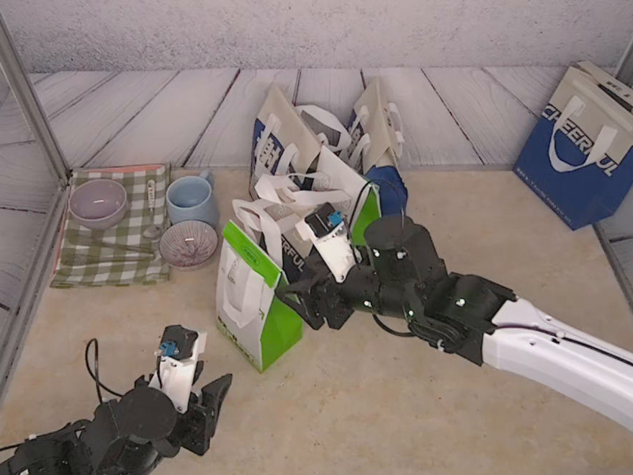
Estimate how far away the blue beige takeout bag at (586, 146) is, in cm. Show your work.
Real span ≈ 29.0 cm
Edge pixels: (549, 212), (624, 81)
Span in the image = √((624 − 549)² + (212 − 81)²) = 151 px
Focal length ≈ 540 px
Distance = focal length × real span / span in the image = 540 × 29.0 / 151 = 103.7 cm
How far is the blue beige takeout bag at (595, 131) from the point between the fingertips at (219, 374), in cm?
79.6
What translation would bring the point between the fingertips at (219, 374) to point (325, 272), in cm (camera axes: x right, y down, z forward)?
13.6, -13.8, -4.8
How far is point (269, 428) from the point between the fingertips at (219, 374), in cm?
21.8
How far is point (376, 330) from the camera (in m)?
0.693
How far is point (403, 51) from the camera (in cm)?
105.6
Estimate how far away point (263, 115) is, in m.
1.036
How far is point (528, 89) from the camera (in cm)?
111.4
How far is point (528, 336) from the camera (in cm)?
51.5
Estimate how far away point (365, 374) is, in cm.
92.8
